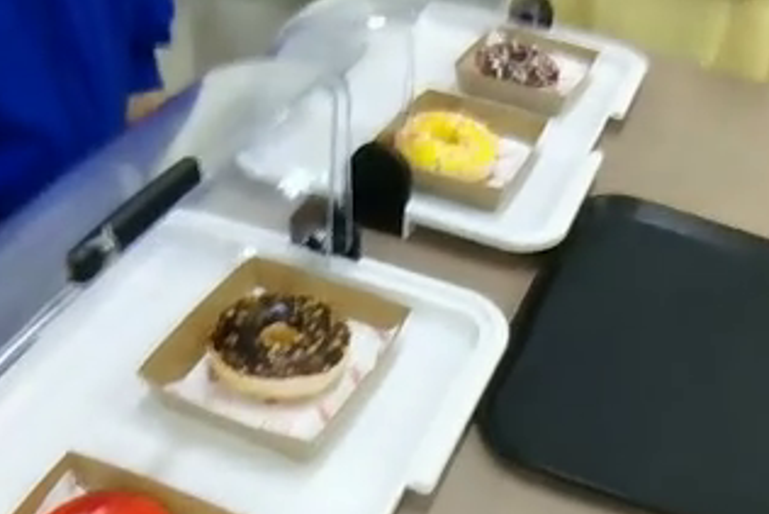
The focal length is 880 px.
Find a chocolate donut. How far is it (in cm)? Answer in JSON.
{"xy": [504, 59], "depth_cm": 91.0}
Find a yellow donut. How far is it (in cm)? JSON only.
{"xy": [441, 140], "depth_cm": 77.8}
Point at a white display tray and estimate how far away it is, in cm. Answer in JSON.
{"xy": [71, 395], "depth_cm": 55.7}
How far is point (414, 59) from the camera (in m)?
0.972
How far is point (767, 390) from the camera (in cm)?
62.4
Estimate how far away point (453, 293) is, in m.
0.629
